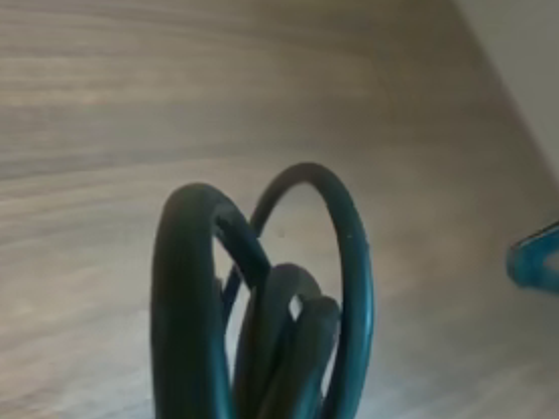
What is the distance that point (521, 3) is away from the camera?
912 millimetres

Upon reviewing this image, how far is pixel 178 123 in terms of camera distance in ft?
1.667

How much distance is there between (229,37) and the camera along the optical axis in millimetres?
597

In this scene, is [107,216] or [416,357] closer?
[107,216]

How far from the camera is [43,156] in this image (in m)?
0.419

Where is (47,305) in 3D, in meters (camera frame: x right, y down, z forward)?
(-0.136, 0.056, 0.376)

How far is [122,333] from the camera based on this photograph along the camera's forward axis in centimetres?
39.9

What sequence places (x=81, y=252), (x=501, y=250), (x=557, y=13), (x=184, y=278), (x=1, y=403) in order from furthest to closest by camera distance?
(x=557, y=13), (x=501, y=250), (x=81, y=252), (x=1, y=403), (x=184, y=278)

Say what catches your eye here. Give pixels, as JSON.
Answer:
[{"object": "cables", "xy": [253, 353]}]

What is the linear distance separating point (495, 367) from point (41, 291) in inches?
17.23

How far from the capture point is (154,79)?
20.22 inches

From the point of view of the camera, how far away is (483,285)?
0.680 m

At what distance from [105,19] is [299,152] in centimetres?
19.9

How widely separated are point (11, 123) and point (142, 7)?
18.1cm

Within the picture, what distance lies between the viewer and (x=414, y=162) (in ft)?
2.296

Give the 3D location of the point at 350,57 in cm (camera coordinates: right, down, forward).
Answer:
(7.5, -16.5, 71.4)

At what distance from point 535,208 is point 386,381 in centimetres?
41.5

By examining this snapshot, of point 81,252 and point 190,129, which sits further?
point 190,129
